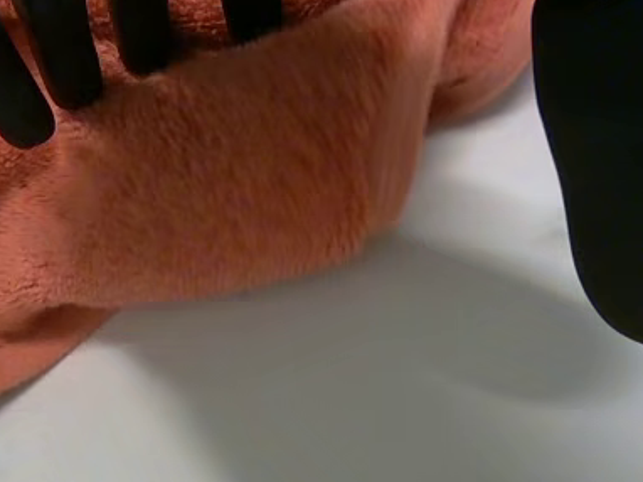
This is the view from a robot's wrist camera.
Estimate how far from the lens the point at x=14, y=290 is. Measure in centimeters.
17.5 centimeters, roughly.

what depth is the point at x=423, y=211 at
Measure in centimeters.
19.9 centimeters or so.

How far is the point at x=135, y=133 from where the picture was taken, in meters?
About 0.159 meters.

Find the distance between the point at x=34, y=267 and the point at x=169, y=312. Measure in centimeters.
Close to 4.3 centimeters.

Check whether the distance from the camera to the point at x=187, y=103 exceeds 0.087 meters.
Yes.

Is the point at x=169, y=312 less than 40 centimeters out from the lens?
Yes.

